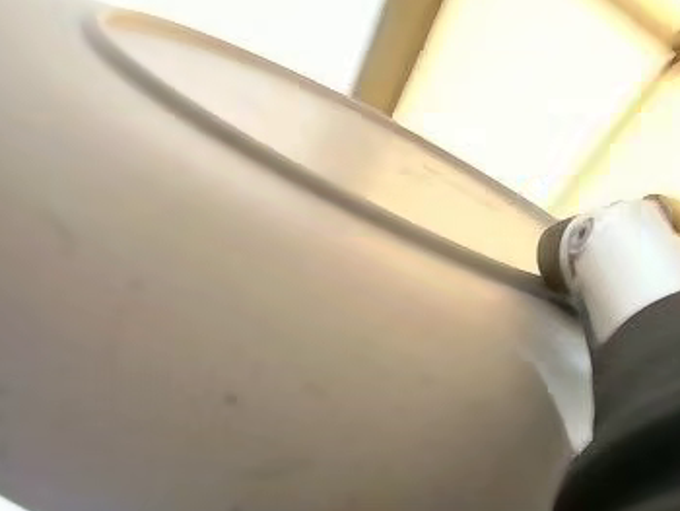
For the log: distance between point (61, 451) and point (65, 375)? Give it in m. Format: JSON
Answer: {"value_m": 0.01}
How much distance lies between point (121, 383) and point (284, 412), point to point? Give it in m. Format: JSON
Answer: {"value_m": 0.02}
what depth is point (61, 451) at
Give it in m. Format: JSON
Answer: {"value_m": 0.07}
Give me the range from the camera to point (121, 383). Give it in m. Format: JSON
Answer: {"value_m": 0.07}
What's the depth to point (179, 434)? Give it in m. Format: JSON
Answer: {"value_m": 0.07}
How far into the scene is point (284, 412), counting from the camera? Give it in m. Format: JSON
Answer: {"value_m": 0.07}
